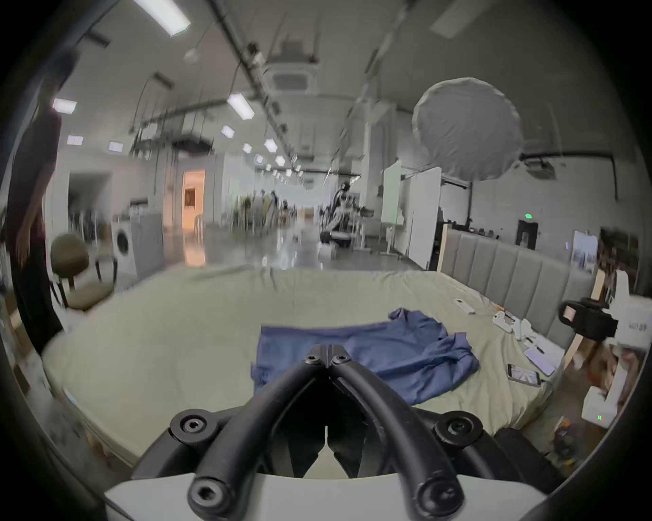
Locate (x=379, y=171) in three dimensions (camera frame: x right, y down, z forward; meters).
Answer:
(1.767, -2.994, 5.842)

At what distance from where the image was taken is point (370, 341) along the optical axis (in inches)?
21.44

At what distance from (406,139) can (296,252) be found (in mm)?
6182

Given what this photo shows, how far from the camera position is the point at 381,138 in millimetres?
5567

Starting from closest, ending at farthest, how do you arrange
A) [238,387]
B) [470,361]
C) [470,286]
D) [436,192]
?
[238,387] < [470,361] < [470,286] < [436,192]

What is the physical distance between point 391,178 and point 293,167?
15.359 ft

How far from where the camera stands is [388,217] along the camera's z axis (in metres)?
4.304

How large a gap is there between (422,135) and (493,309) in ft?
4.199

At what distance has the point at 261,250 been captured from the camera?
12.733 ft

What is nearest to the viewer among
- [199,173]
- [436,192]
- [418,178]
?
[436,192]

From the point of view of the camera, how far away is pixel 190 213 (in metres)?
6.155

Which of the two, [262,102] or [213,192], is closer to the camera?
[262,102]

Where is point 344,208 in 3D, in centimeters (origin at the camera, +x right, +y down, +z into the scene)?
(39.7, -118.8, 419.4)

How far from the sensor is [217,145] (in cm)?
610.6

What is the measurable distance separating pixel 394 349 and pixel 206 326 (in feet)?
1.966

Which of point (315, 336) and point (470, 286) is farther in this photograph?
point (470, 286)

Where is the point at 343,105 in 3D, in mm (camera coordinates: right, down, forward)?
(617, -5737, 5579)

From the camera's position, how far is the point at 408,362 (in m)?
0.446

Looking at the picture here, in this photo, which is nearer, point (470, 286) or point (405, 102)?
point (470, 286)

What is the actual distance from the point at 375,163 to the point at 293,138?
3819 mm

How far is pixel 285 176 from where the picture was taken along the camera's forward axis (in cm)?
734.5

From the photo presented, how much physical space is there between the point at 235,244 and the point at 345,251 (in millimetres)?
2593

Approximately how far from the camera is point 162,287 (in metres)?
0.736
